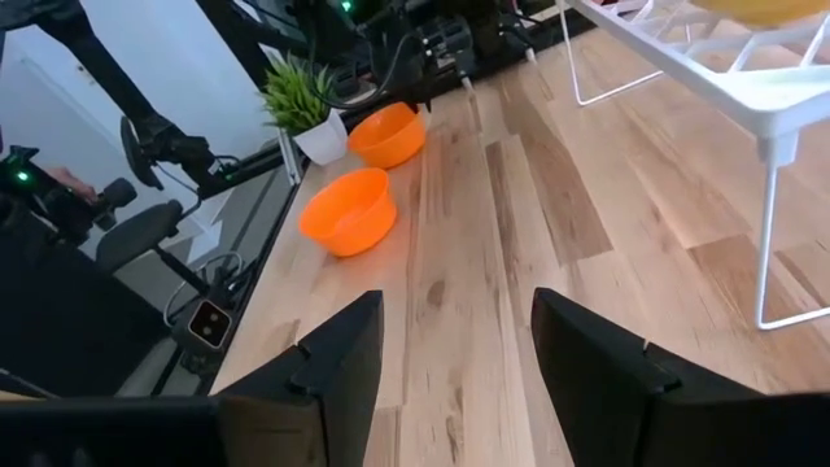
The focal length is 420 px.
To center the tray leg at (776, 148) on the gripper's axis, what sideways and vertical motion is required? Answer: 0.127 m to the right and 0.030 m up
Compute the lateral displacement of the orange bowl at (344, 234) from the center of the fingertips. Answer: 0.097 m to the left
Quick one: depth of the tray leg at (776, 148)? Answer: Roughly 0.163 m
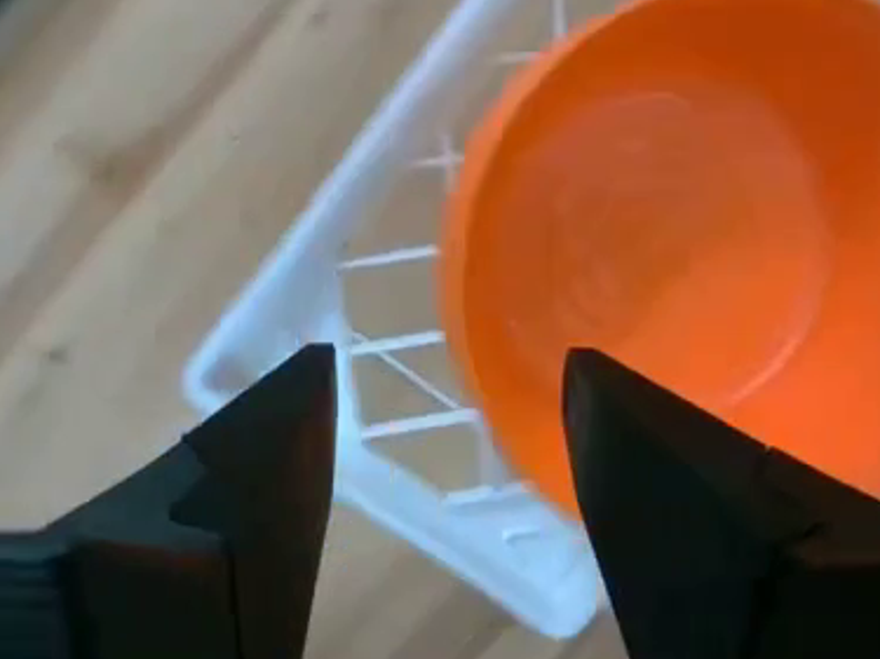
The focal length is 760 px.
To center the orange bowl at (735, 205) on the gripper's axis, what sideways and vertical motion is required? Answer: 0.075 m to the right and 0.003 m up
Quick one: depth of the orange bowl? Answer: Roughly 0.189 m
